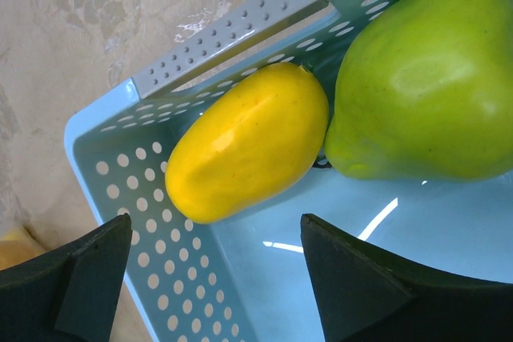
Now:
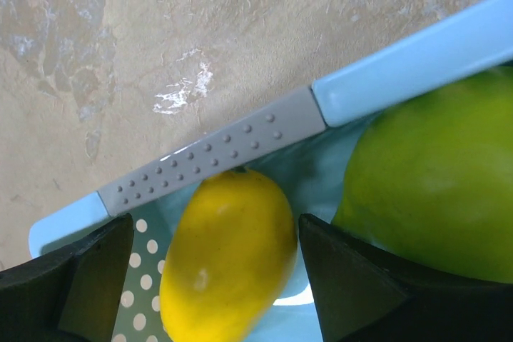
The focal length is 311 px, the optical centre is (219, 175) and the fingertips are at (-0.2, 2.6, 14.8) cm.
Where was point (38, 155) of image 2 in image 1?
[61, 88]
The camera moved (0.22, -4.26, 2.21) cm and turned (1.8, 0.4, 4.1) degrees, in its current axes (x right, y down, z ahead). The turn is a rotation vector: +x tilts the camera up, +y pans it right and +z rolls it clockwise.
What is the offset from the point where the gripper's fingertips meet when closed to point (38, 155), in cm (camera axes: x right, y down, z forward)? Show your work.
Match in image 1: (61, 88)
Lens distortion: small
Without the rotation = (61, 88) rotated by (-1.8, -0.4, -4.1) degrees = (54, 110)
Parallax in y = 110 - 155 = -45 px
Pixels from centre = 110 - 175 = -65 px
Depth = (focal length · move down - pixels from centre · move ahead) / parallax = (311 · (-4.26) - (-65) · 2.21) / (-45) = (-1324.86 - (-143.65)) / (-45) = -1181.21 / (-45) = 26.2 cm
Right of the camera ≈ -15.5 cm
Down from the camera ≈ -1.7 cm
From the fingertips = (right, down, depth) - fingertips = (-15.5, -1.7, 26.2) - (-0.2, 2.6, 14.8) = (-15.3, -4.3, 11.4) cm
Would the fingertips close on that exact spot? no
